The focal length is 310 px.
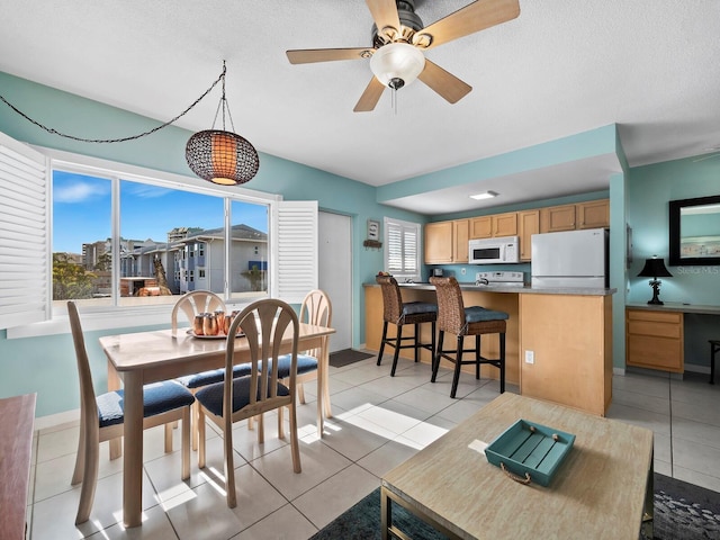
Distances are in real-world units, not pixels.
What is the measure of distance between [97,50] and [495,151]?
11.9 ft

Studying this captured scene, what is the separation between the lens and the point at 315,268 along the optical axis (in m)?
3.82

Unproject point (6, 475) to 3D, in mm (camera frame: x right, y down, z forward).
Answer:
(-816, 473, 726)

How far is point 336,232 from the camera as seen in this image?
4621 mm

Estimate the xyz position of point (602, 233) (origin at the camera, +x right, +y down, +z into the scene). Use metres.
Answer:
(2.83, -0.43, 3.68)

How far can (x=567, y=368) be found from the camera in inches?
103

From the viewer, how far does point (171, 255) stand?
3.17m

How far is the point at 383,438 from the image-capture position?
7.26ft

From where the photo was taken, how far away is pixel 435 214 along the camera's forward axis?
6.30 metres

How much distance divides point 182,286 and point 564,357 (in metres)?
3.62

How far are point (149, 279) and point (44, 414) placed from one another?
122 cm

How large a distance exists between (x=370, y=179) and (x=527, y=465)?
4185 mm

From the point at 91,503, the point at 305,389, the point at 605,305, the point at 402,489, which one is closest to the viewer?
the point at 402,489

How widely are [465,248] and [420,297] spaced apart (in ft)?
6.65

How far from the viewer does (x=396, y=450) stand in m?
2.06

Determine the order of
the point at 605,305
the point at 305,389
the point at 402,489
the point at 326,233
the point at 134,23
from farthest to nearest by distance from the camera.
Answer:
the point at 326,233, the point at 305,389, the point at 605,305, the point at 134,23, the point at 402,489

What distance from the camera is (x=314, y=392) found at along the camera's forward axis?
10.2 feet

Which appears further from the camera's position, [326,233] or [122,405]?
[326,233]

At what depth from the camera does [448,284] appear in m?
2.90

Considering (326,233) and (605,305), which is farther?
(326,233)

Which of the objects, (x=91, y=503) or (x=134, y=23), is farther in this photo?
(x=134, y=23)

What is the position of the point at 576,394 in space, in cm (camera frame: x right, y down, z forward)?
(176, 101, 256)

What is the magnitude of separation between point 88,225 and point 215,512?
2.48 meters
